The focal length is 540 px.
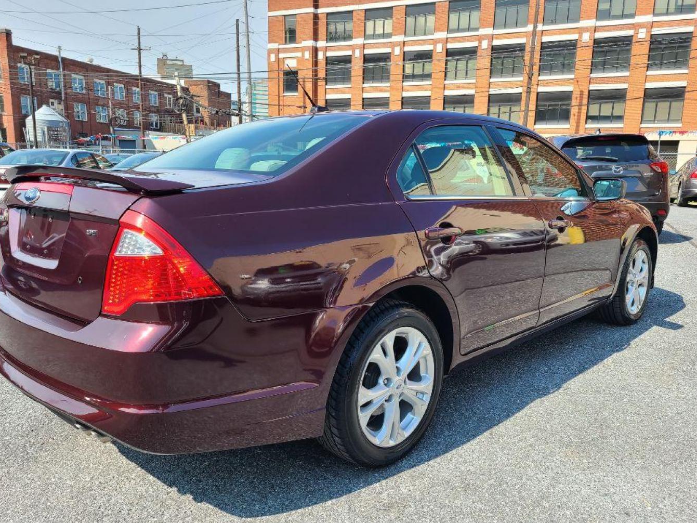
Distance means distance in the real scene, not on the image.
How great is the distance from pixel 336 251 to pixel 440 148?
3.50 feet

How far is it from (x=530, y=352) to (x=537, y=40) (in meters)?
44.4

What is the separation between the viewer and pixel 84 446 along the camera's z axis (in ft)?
8.28

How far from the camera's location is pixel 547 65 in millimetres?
42190

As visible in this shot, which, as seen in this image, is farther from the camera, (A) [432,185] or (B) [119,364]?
(A) [432,185]

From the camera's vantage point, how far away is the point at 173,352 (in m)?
1.73

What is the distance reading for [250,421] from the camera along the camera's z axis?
1.95 meters

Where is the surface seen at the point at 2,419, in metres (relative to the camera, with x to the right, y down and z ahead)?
(-1.77, 0.81, 2.74)

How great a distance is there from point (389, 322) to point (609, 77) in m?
45.4

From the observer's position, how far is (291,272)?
6.29 feet

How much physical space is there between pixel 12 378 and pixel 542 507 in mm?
2185

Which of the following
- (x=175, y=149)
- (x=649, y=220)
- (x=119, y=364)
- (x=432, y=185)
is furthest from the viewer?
(x=649, y=220)

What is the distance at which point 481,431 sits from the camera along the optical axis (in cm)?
272

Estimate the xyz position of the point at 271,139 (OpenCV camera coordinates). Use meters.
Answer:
(-0.39, -0.62, 2.70)

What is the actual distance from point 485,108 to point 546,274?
44.3 m

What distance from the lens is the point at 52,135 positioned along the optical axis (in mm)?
41770

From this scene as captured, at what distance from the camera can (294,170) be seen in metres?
2.16

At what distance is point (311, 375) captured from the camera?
2.02 metres

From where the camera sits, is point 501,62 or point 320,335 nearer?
point 320,335

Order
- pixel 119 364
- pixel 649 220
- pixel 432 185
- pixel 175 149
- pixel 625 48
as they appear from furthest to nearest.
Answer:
pixel 625 48 > pixel 649 220 > pixel 175 149 > pixel 432 185 > pixel 119 364

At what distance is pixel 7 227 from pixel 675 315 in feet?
16.7

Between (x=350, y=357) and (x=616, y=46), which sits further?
(x=616, y=46)

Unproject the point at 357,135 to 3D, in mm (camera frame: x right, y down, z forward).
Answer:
(40, -574, 2446)
